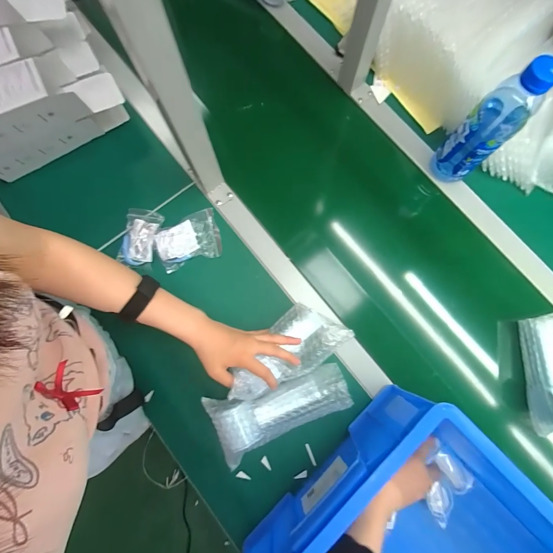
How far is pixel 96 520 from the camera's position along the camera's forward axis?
40.49 inches

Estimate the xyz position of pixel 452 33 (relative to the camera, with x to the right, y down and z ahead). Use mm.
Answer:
(285, -393, 472)

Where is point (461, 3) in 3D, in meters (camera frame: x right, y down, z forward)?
(0.305, -0.448, 0.478)

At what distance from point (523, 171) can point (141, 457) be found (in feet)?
4.72

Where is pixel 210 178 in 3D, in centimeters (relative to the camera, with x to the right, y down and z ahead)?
(-11.7, -17.3, 52.5)

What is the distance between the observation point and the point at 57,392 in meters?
0.22

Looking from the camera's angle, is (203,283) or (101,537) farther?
(101,537)

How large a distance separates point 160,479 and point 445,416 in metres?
1.19

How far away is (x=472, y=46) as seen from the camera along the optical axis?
0.47m

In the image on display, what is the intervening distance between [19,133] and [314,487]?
690 millimetres

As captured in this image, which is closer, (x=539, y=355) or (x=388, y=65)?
(x=539, y=355)

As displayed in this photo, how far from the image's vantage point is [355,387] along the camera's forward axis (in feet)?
1.57

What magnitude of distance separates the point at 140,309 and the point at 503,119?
23.82 inches

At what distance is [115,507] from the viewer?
1053mm

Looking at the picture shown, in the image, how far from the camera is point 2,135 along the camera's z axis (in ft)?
1.47

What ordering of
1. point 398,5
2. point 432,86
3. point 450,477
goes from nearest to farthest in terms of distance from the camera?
point 450,477, point 398,5, point 432,86

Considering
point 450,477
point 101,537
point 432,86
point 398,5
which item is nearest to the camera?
point 450,477

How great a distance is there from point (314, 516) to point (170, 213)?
49.8 centimetres

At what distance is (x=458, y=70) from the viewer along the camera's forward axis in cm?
46.6

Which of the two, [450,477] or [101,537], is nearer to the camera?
[450,477]

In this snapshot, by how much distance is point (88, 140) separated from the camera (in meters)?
0.56

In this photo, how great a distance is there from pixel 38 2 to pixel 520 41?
73.6 cm

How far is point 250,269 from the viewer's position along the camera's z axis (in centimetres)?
51.7
